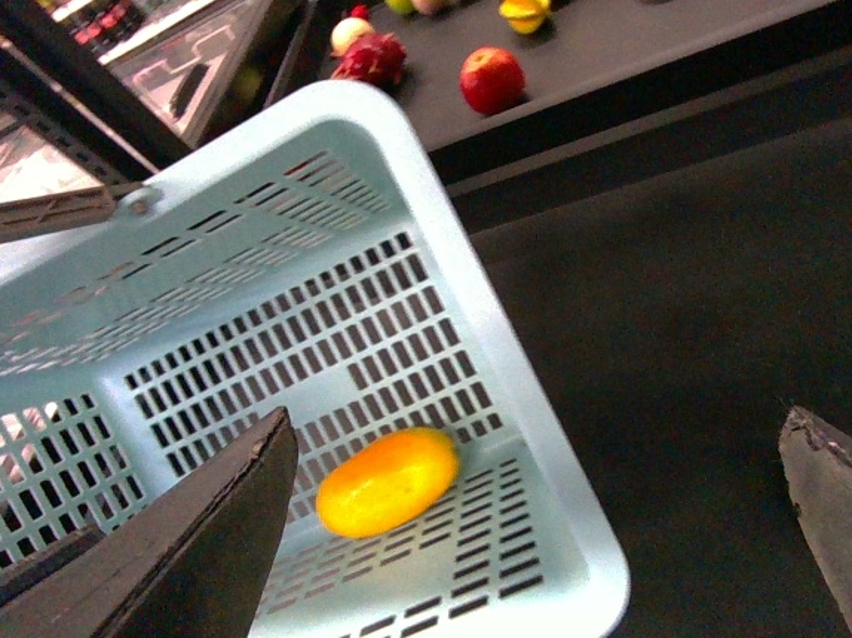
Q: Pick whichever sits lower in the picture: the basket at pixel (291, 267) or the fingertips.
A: the fingertips
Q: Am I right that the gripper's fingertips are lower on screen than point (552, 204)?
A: yes
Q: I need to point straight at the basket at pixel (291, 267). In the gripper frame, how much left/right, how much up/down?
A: left: 15 cm and down: 14 cm
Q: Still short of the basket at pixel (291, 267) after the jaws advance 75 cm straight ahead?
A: no
